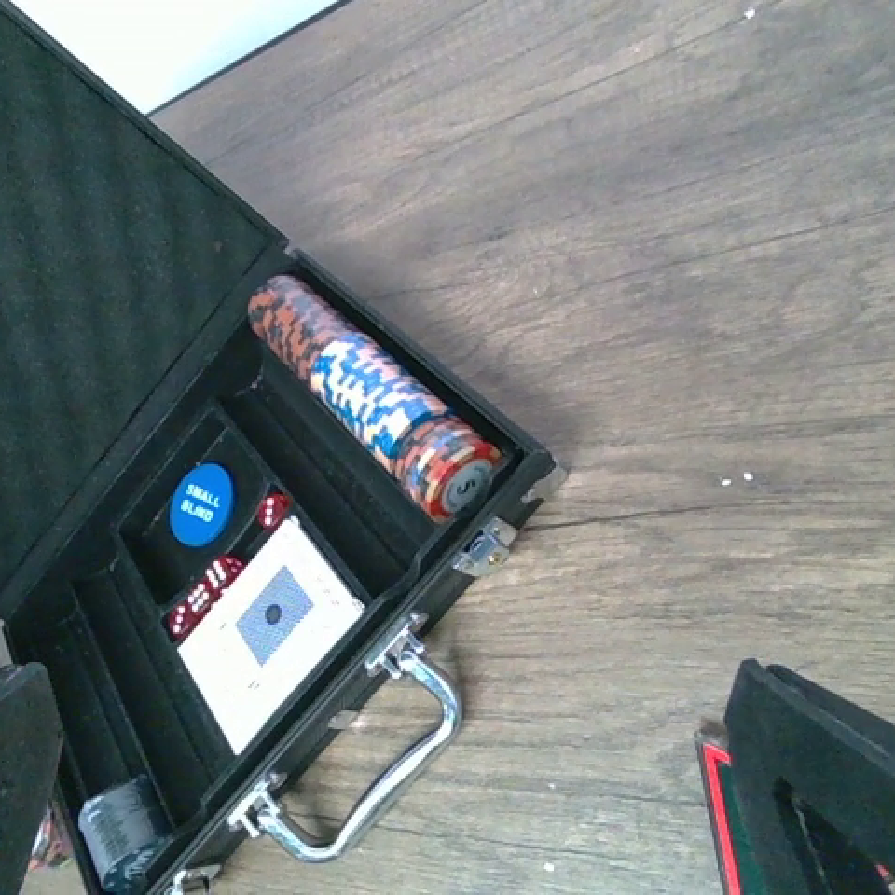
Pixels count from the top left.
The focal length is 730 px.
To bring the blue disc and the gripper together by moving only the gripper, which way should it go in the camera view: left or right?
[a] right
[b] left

[b] left

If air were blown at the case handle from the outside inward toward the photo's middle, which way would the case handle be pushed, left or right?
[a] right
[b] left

[a] right

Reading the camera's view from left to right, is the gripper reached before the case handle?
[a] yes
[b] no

[b] no

